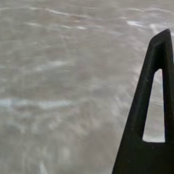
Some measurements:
How far from the camera would you say the point at (48, 35) is? Use a full sentence. Answer: From where the picture was taken, the point at (48, 35) is about 31.5cm away.
How far does the point at (100, 50) lie from the point of view of this shot? Use a full sentence. Answer: As far as I can tell, the point at (100, 50) is 31.8cm from the camera.
Depth estimate for the point at (73, 63), please. Use a full sentence. Answer: From where the picture was taken, the point at (73, 63) is about 30.8cm away.
From this vantage point, how far off is the point at (31, 39)? Use a full sentence. Answer: The camera's distance to the point at (31, 39) comes out to 30.8cm.
How far is it from the point at (48, 35) over to the point at (6, 77)? Use a full sentence. Answer: The segment joining the point at (48, 35) and the point at (6, 77) has a length of 5.5cm.
Checking: how far is the point at (71, 156) from the point at (100, 50)? Use a full sentence. Answer: The segment joining the point at (71, 156) and the point at (100, 50) has a length of 10.3cm.
Where along the depth axis is the point at (52, 48), counting from the camera? Use a full sentence. Answer: From the lens, the point at (52, 48) is about 30.9cm away.
